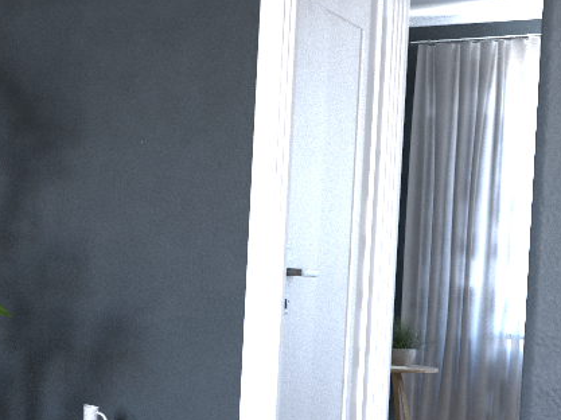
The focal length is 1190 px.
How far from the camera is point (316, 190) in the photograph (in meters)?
4.06

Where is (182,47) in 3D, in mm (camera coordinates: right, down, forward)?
(-315, -515, 3855)

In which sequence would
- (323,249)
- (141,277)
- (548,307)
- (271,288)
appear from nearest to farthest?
1. (548,307)
2. (271,288)
3. (141,277)
4. (323,249)

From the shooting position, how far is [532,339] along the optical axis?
2145mm

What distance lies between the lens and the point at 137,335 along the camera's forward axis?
12.6 ft

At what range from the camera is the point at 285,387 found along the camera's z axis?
384 centimetres

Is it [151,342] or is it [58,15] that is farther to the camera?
[58,15]

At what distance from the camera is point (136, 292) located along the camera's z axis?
152 inches

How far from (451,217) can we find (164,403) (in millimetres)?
4703

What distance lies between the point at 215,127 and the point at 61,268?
2.42 feet

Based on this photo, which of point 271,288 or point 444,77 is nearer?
point 271,288

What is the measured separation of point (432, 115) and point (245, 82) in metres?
4.74

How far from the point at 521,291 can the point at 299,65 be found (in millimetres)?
4403

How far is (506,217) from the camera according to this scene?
8.01m

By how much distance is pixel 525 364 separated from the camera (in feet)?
7.04

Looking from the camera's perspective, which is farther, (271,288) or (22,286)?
(22,286)

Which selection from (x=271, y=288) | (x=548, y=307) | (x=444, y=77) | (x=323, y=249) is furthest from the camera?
(x=444, y=77)

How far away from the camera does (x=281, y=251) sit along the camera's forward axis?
3631mm

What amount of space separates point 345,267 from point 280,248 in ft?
2.29

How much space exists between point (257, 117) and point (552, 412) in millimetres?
1768

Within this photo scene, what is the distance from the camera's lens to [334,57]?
416cm

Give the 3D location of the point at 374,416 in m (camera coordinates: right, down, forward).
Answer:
(0.35, 0.77, 4.43)

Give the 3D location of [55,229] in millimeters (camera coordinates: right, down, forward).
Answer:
(-762, 65, 4018)
